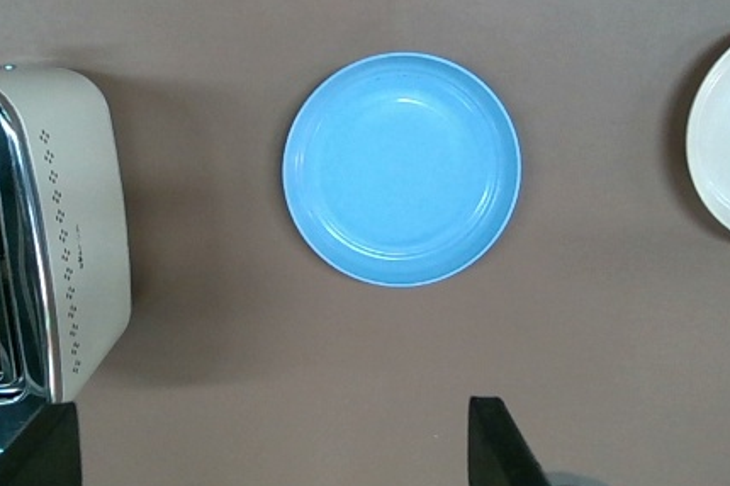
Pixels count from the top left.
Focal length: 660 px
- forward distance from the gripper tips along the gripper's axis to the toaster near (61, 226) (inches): 10.6
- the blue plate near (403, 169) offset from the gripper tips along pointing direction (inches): 16.0
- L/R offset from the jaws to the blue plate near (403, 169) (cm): right: 8.1
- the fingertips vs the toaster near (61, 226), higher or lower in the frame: lower
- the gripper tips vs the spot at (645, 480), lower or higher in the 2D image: higher
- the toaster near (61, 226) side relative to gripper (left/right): left
